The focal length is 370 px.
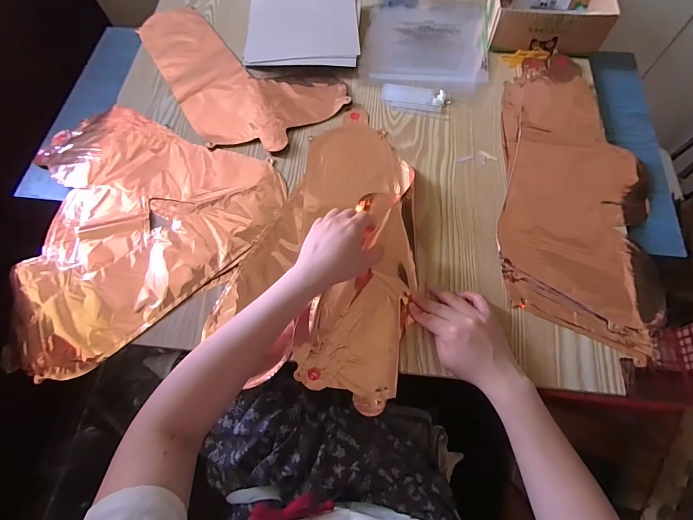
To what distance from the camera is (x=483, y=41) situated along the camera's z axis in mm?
657

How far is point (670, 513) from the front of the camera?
54.2 cm

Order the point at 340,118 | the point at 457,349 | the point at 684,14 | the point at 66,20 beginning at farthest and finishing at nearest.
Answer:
1. the point at 66,20
2. the point at 684,14
3. the point at 340,118
4. the point at 457,349

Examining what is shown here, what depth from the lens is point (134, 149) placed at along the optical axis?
609 mm

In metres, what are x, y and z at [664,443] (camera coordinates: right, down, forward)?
(0.535, 0.309, 0.617)

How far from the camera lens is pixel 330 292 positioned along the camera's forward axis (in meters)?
0.46

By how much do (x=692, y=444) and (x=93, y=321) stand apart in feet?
2.98

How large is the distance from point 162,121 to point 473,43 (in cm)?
56.4

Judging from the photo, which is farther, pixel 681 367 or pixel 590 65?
pixel 681 367

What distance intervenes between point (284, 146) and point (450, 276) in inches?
12.78

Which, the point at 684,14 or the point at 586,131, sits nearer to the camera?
the point at 586,131

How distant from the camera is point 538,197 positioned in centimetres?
52.7

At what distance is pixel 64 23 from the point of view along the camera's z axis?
1.01 m

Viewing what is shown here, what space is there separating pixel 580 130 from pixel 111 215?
2.365 feet

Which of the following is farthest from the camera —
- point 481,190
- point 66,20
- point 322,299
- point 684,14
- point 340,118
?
point 66,20

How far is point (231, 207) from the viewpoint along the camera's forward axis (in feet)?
1.77

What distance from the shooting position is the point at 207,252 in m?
0.52

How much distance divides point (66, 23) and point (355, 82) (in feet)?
3.10

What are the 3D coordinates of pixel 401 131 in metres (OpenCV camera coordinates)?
(0.089, -0.207, 0.591)

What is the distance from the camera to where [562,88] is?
595 mm

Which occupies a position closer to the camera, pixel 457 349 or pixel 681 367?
pixel 457 349

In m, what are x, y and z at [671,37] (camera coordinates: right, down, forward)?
(0.753, -0.516, 0.851)

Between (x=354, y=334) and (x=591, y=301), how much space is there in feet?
1.00
